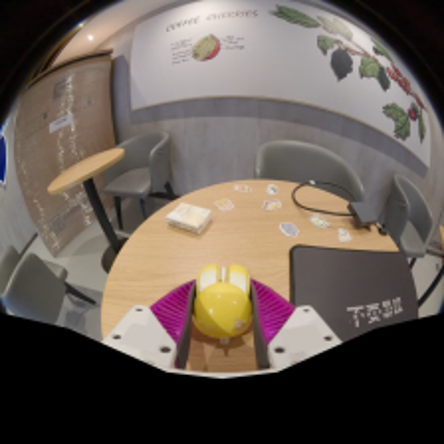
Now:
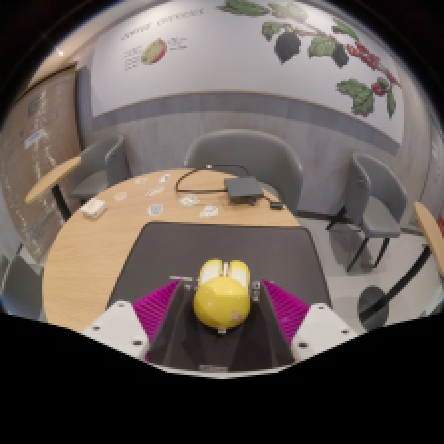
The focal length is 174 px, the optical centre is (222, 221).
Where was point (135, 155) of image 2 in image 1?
[180, 156]
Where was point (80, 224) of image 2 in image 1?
[168, 239]
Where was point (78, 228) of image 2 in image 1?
[167, 245]
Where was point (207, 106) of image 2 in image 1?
[264, 112]
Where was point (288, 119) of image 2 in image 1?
[342, 137]
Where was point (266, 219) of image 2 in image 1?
[381, 244]
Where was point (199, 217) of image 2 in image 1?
[339, 241]
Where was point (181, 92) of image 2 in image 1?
[238, 94]
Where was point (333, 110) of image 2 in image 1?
[380, 131]
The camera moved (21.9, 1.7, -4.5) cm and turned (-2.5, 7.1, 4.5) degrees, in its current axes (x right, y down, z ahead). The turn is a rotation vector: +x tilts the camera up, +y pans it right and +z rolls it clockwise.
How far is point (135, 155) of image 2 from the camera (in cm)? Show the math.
Match in image 1: (180, 156)
Lens distortion: too large to triangulate
Depth ≈ 142.6 cm
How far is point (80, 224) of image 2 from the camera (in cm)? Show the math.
Match in image 1: (168, 239)
Lens distortion: too large to triangulate
Depth ≈ 30.6 cm
